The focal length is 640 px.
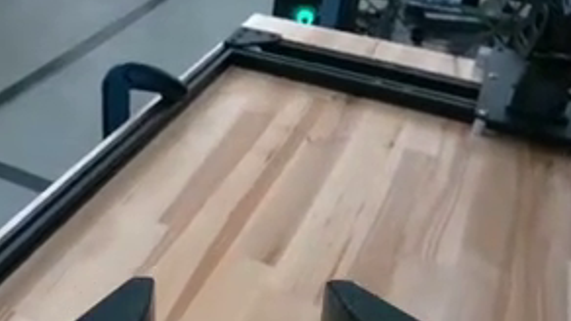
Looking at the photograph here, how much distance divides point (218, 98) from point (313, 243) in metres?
0.266

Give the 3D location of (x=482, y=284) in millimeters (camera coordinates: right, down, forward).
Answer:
(158, 103, 541)

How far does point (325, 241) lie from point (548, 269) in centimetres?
18.9

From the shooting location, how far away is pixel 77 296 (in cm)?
46.7

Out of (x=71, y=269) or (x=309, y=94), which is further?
(x=309, y=94)

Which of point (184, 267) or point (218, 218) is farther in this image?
point (218, 218)

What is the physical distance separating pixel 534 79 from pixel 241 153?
12.96 inches

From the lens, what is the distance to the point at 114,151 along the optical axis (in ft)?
2.023

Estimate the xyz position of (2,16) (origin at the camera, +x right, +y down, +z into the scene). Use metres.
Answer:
(-1.447, -0.741, 3.119)

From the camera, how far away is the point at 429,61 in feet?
2.878

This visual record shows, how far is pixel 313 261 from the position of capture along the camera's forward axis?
538 millimetres

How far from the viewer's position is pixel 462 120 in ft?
2.538

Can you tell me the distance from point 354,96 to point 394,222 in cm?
24.0

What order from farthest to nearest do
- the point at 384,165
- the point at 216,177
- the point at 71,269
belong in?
the point at 384,165 > the point at 216,177 > the point at 71,269

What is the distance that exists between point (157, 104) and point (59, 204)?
0.197 m

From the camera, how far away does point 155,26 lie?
3186 millimetres

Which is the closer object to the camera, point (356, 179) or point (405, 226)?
point (405, 226)

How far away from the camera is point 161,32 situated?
3147 mm

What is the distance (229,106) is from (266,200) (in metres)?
0.181

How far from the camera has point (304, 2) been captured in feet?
7.794

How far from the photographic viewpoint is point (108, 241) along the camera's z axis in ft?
1.719

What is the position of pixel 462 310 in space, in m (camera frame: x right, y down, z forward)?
(0.136, 0.117, 0.512)

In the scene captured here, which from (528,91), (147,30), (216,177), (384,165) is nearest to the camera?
(216,177)
